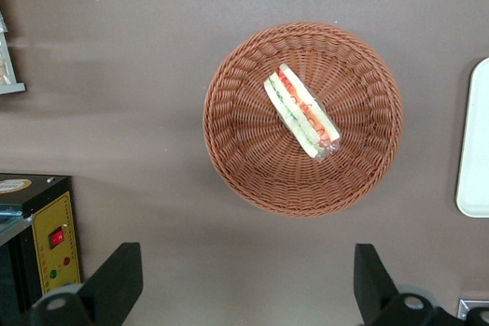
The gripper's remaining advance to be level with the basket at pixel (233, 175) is 39.7 cm.
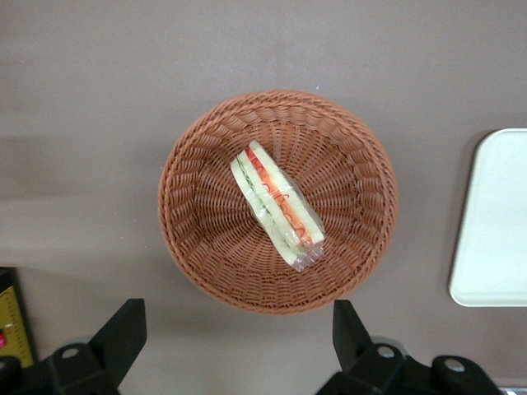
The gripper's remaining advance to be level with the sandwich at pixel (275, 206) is 18.6 cm.
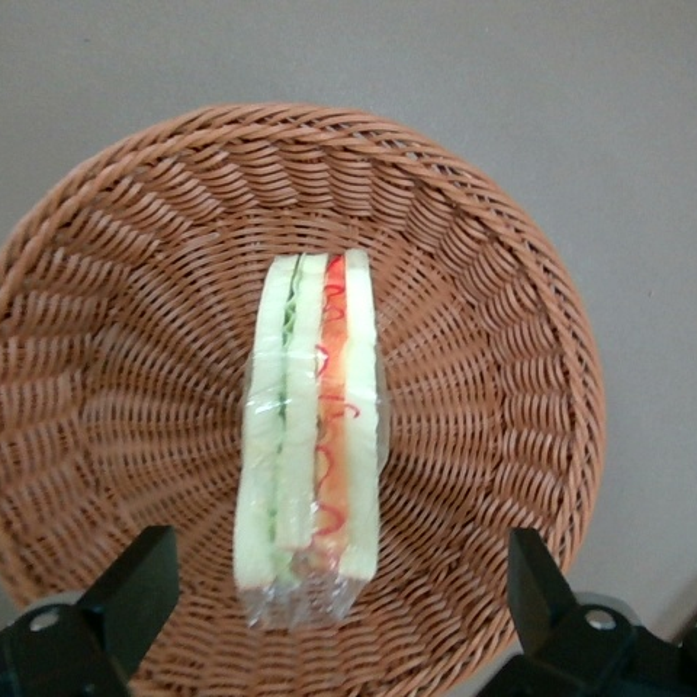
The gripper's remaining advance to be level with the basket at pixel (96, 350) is 13.3 cm.
